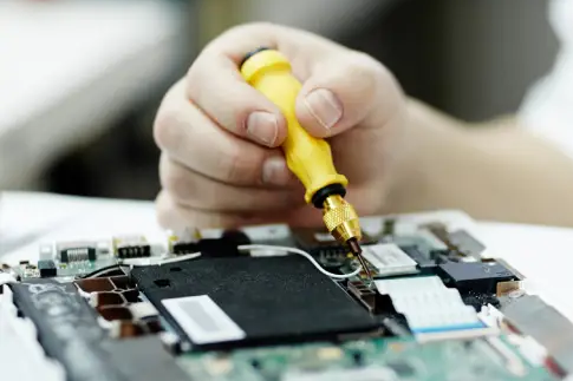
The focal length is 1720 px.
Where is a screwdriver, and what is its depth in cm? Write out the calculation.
Position in the image: (305, 149)
Edges: (255, 50), (369, 276)
Size in pixels = √((369 - 255)² + (276 - 50)²) = 253 px
Actual size ≈ 10.4 cm
Distance from the camera = focal length · actual size / size in pixels = 1720 · 10.4 / 253 = 70.7 cm
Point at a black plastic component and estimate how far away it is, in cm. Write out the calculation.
Position in the image: (261, 299)
Edges: (134, 277), (379, 322)
Size in pixels = √((379 - 134)² + (322 - 277)²) = 249 px
Actual size ≈ 9.1 cm
Distance from the camera = focal length · actual size / size in pixels = 1720 · 9.1 / 249 = 62.9 cm
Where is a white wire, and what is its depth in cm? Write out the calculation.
Position in the image: (304, 255)
Edges: (239, 245), (358, 274)
Size in pixels = √((358 - 239)² + (274 - 245)²) = 122 px
Actual size ≈ 4.9 cm
Distance from the camera = focal length · actual size / size in pixels = 1720 · 4.9 / 122 = 69.1 cm
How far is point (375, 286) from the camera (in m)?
0.642
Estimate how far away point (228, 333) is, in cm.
58.9
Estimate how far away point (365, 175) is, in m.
0.791
